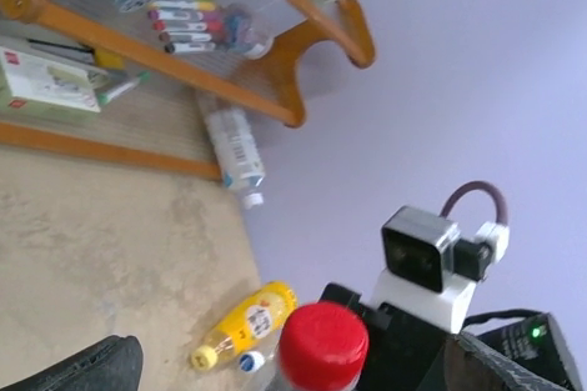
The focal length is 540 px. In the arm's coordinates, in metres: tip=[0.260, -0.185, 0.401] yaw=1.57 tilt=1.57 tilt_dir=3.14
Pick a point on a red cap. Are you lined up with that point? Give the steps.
Red cap: pixel (322, 350)
Spot straight below the gripper: left of the picture
Offset right in the picture ≈ 0.034 m
Offset up in the picture ≈ 0.018 m
Picture right, in the arm's axes = (cos(yaw), sin(yaw)) = (cos(1.57), sin(1.57)) = (0.001, 1.000)
Picture up, in the arm's axes = (-sin(yaw), cos(yaw)) = (-1.000, 0.001)
Move = offset right × picture right + offset up × picture up = 0.034 × (0.001, 1.000) + 0.018 × (-1.000, 0.001) = (-0.018, 0.034) m
New position = tip + move = (0.260, -0.185) + (-0.018, 0.034) = (0.242, -0.151) m
Distance to move = √((-0.018)² + 0.034²) = 0.038 m
Lined up (within 0.02 m)? 0.038 ≥ 0.02, so no
